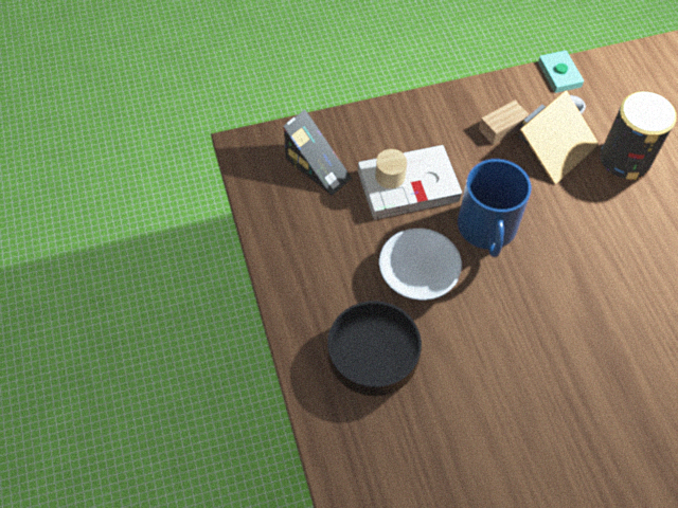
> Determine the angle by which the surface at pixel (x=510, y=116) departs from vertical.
90°
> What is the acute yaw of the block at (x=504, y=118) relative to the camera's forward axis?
56°
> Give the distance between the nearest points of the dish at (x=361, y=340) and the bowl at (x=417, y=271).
2.1 cm
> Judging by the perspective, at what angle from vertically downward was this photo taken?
31°
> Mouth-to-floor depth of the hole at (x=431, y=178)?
0.4 cm
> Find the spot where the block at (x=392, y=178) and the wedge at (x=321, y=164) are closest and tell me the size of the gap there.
1.1 cm
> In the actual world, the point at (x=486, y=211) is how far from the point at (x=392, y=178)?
14.7 cm
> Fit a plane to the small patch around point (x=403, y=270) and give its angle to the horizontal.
2°
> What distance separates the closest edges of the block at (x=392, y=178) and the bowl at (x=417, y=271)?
4.4 cm
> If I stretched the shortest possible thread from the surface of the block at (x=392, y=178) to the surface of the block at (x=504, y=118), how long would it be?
7.5 cm
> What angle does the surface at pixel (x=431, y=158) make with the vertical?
90°
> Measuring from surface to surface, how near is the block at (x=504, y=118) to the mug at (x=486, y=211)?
9.9 cm
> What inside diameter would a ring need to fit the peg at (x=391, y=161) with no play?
4.3 cm
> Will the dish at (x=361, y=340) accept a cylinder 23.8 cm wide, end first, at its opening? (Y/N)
N
